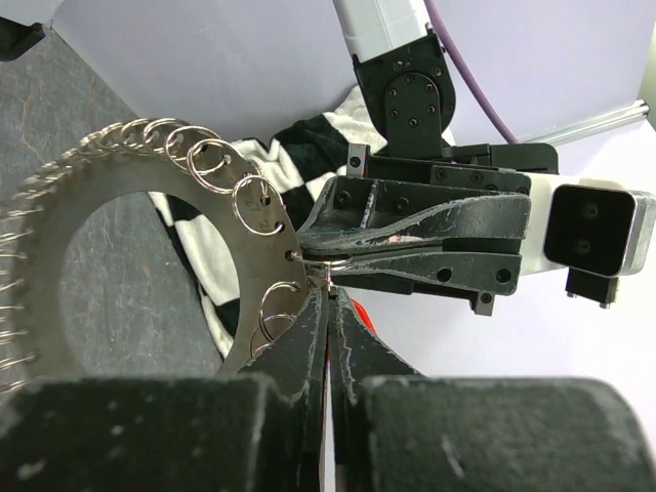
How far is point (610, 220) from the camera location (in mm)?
208

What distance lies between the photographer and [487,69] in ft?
2.767

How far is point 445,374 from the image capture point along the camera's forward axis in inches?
33.51

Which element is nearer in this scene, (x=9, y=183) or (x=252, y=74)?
(x=9, y=183)

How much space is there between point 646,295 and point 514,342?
0.259m

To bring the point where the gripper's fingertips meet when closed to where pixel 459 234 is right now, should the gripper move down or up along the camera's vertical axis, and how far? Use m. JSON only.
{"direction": "up", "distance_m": 0.023}

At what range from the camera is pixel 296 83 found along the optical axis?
0.843 meters

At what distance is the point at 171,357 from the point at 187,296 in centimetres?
11.8

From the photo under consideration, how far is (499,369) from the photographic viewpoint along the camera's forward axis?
2.717 feet

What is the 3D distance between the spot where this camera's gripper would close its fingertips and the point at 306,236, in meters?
0.032

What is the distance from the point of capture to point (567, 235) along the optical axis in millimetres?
225

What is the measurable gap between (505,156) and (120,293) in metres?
0.530

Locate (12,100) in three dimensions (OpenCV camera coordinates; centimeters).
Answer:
(-37.8, -17.4, 53.2)

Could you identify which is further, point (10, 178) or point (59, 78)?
point (59, 78)

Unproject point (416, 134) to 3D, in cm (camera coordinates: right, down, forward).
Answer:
(5.7, -7.1, 28.3)

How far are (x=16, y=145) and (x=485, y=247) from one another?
550 millimetres

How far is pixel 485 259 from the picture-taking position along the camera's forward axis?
21.2 centimetres

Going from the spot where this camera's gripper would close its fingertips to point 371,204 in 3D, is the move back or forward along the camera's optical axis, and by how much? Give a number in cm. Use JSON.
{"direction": "forward", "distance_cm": 6.3}

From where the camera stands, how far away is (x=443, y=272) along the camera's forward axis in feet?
0.697

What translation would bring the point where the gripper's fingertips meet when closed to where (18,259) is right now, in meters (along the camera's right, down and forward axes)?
(-0.110, -0.012, 0.009)

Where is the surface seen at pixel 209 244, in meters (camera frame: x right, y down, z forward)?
(-0.203, -0.003, 0.764)

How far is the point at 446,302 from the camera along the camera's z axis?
36.14 inches

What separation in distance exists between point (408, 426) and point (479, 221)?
188 mm

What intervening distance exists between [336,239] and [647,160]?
3.422 ft

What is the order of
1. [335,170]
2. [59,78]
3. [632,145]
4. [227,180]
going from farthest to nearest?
[632,145]
[335,170]
[59,78]
[227,180]

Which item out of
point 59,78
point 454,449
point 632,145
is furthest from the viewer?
point 632,145

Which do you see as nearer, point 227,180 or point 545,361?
point 227,180
